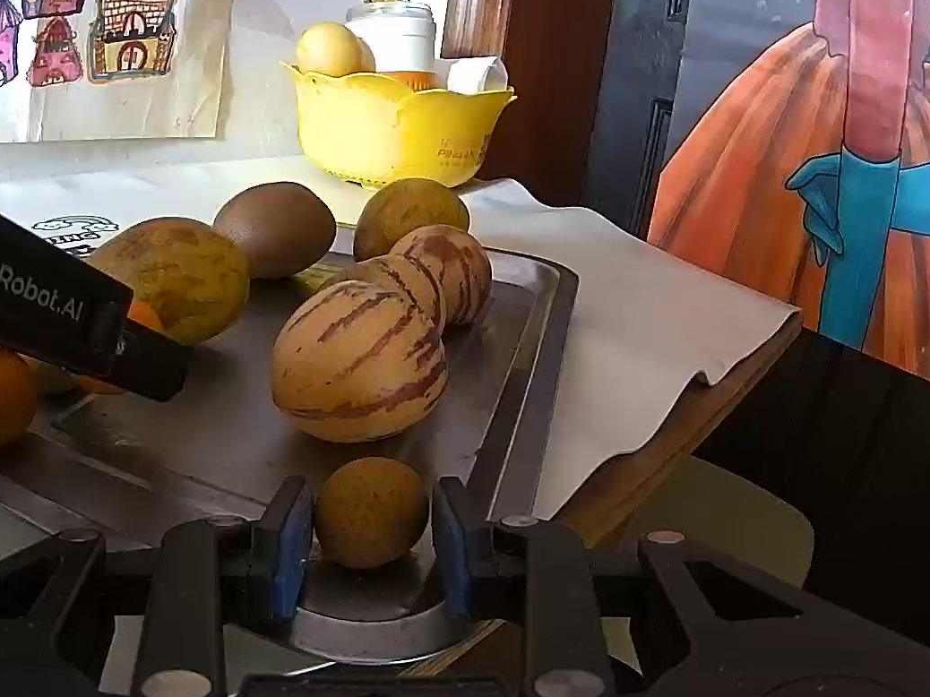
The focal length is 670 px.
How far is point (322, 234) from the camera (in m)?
0.342
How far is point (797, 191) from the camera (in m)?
0.640
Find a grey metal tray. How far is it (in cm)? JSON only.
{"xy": [124, 466], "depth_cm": 19.0}
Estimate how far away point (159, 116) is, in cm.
55.1
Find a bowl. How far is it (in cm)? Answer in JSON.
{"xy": [364, 126], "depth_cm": 52.2}
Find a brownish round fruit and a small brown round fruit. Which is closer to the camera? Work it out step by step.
Brownish round fruit: at (368, 514), depth: about 13.8 cm
Small brown round fruit: at (448, 252), depth: about 29.4 cm
Comparison: 13.8 < 29.4
Closer: brownish round fruit
